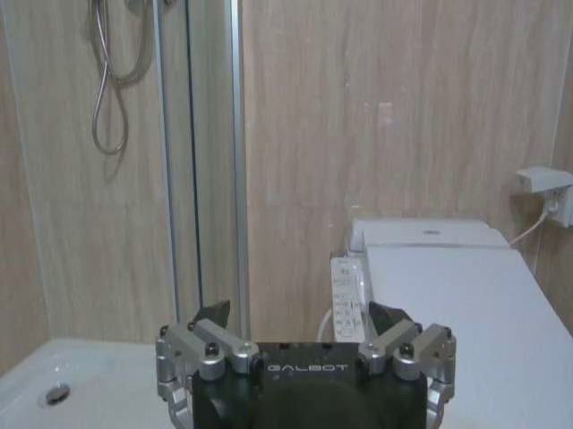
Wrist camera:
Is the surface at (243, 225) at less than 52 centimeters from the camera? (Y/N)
N

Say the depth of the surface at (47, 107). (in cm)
111.0 centimeters or so.

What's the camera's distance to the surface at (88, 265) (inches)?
I'd estimate 46.0 inches.

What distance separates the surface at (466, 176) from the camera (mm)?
I'd estimate 1030 millimeters.

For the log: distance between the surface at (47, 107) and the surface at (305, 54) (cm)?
Close to 100.0 centimeters.

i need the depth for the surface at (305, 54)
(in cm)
Looks like 103.6 centimeters.

